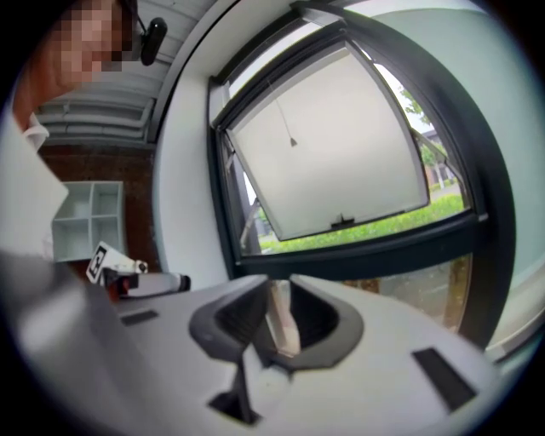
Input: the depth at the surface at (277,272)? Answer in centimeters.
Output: It's 43.7 cm away.
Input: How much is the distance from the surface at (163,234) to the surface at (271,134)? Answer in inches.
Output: About 26.8 in.
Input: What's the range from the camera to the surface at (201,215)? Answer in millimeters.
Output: Close to 546 mm.
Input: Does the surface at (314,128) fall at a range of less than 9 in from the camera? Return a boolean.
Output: false
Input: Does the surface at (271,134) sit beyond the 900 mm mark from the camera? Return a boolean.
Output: false
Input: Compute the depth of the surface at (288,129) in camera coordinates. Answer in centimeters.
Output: I'd estimate 55.8 cm.
